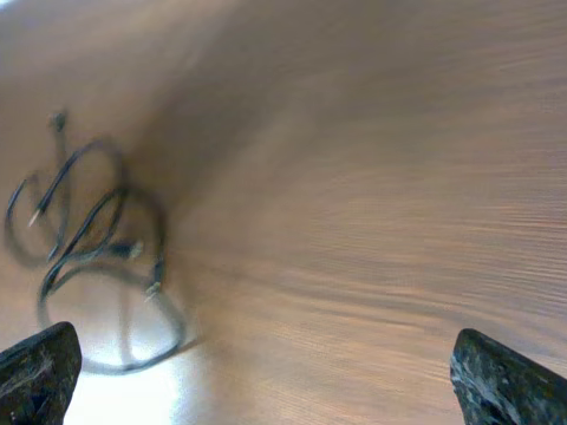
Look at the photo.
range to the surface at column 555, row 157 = 223 mm
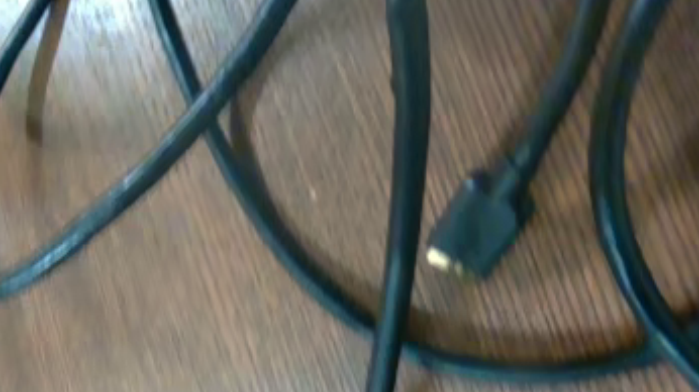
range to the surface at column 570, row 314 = 148 mm
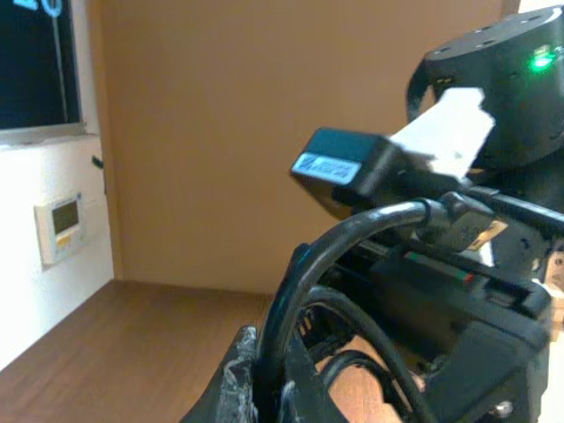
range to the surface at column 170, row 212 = 934 mm
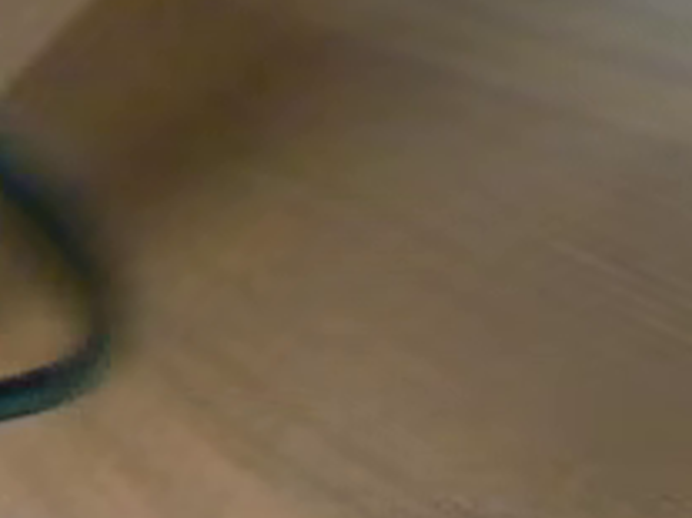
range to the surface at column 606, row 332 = 524 mm
